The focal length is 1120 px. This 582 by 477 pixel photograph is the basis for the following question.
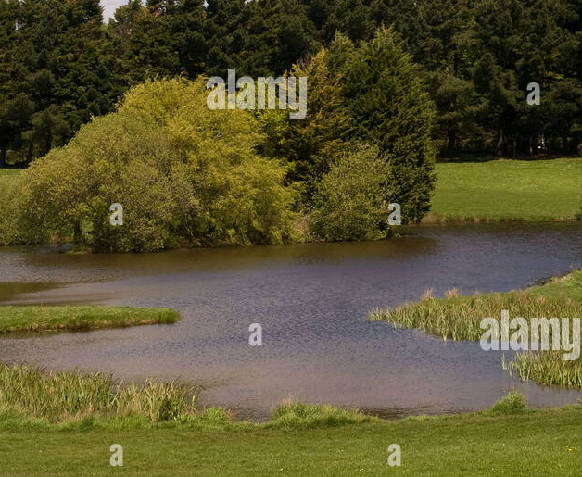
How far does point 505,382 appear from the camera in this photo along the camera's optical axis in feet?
111

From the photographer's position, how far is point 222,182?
73.5 m

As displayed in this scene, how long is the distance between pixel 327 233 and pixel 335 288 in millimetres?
24470

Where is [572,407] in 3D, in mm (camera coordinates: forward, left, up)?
(29246, -7154, -4264)

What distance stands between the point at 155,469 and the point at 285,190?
5581cm

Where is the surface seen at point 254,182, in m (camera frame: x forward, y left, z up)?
(74.68, 2.45, 3.71)

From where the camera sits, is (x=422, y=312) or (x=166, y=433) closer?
(x=166, y=433)

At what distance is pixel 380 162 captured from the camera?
262 ft

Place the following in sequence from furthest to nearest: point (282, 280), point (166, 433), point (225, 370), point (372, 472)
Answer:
point (282, 280) > point (225, 370) > point (166, 433) > point (372, 472)

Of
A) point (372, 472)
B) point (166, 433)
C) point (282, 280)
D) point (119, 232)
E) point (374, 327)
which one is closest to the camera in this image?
point (372, 472)

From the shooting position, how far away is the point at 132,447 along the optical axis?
24.5 metres

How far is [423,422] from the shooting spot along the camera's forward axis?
27679mm

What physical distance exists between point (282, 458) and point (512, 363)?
15.2 metres

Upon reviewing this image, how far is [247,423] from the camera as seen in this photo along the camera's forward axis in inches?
1102

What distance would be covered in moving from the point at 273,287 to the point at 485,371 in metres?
20.5

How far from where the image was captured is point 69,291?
5398cm

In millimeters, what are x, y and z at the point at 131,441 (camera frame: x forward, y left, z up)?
(25613, 3608, -4552)

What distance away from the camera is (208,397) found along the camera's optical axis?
32.0 m

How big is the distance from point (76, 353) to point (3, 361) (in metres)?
2.93

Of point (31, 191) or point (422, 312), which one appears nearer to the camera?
point (422, 312)

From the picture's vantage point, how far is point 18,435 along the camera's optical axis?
87.6ft

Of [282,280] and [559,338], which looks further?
[282,280]

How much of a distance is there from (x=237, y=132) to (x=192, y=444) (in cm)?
5249
